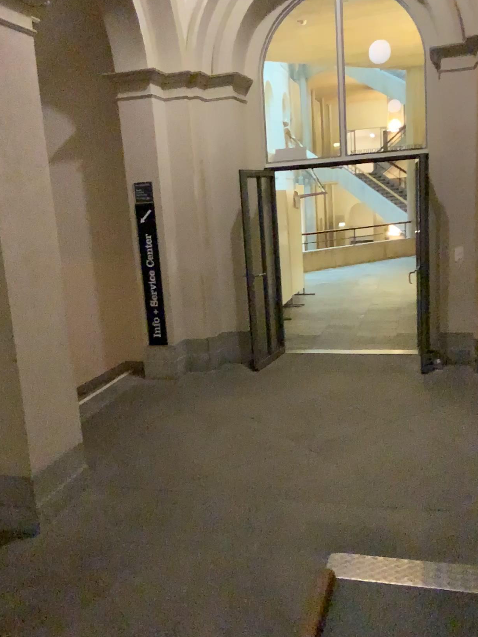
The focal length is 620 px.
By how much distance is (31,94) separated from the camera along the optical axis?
11.7 feet

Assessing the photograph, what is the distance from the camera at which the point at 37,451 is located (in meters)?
3.69

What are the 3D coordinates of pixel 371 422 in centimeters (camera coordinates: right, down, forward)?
(105, 82, 495)

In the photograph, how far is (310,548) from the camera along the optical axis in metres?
3.30

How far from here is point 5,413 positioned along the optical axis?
143 inches

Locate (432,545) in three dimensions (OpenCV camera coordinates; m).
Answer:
(1.00, 1.17, 3.22)

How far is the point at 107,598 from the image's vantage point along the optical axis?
2989 millimetres

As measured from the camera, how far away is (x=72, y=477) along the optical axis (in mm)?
4155

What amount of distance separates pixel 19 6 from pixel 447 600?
3.79 metres

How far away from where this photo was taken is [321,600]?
258cm

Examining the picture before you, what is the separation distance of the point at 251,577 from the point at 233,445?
1.65 metres

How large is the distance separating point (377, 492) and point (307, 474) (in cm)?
51

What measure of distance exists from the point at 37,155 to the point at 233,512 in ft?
7.88

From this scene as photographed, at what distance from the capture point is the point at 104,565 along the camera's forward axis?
10.7 feet

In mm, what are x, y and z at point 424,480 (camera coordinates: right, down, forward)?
(1165, 1021, 3928)

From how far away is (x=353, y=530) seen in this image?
11.2ft
